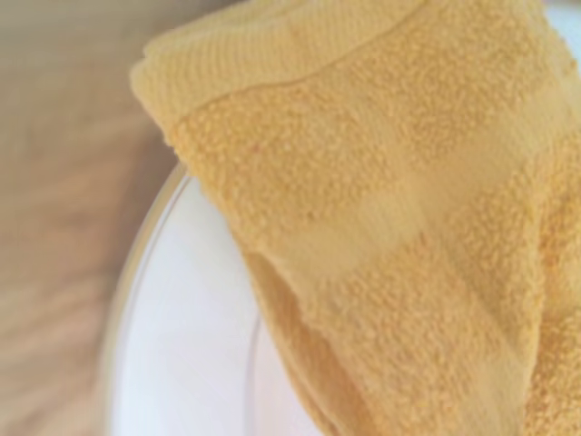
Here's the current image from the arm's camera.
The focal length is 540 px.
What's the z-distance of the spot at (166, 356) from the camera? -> 0.150 m
